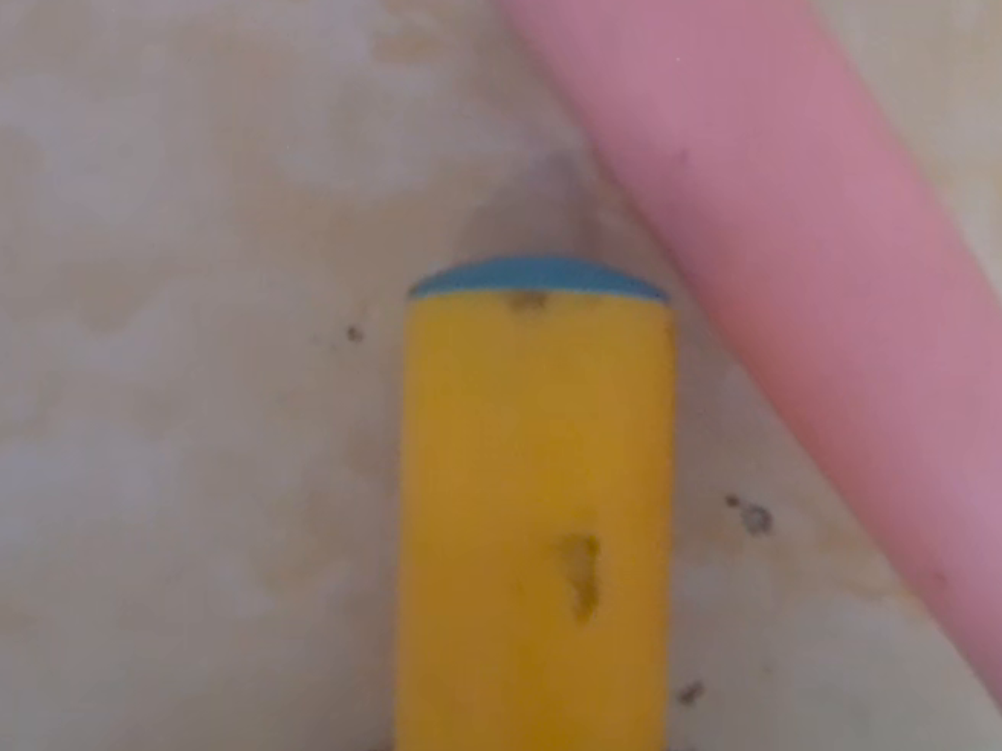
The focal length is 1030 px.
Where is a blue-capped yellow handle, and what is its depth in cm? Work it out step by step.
Location: (536, 403)
Opposite edges: (396, 716), (663, 721)
Span in the image = √((663 - 396)² + (721 - 716)²) = 267 px
Actual span ≈ 2.2 cm
Depth = focal length × actual span / span in the image = 1030 × 2.2 / 267 = 8.5 cm
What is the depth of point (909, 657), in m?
0.11
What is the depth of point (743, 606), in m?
0.11
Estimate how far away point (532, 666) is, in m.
0.08
